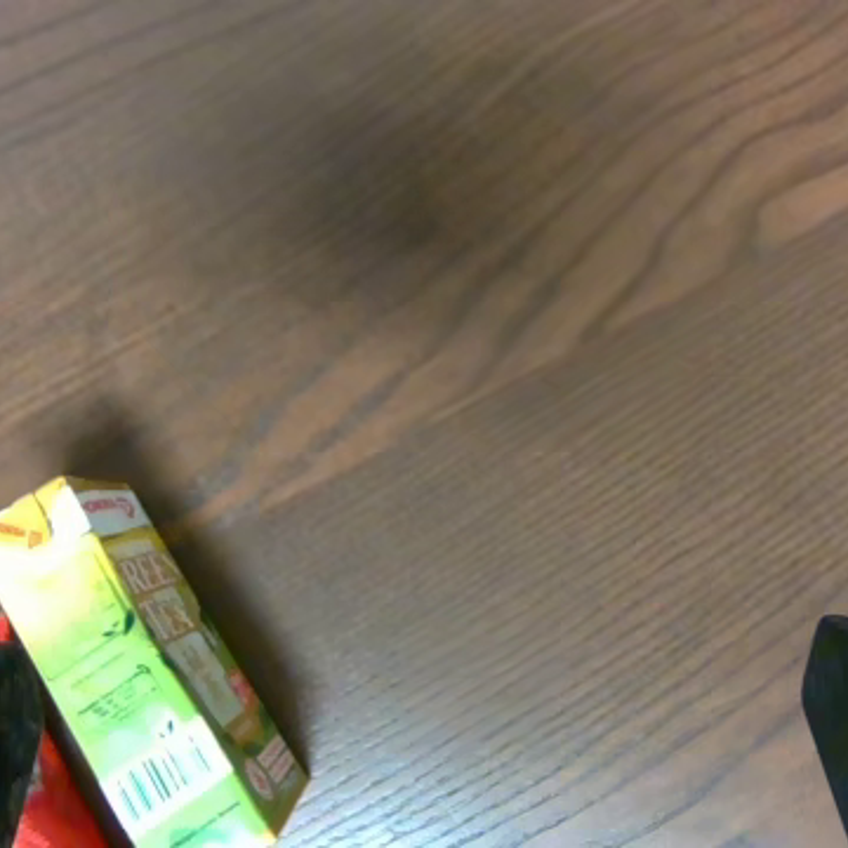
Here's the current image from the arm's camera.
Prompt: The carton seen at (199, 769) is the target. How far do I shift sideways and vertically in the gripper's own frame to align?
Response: Left by 6.2 centimetres, down by 11.8 centimetres

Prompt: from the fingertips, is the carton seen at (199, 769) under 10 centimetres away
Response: No

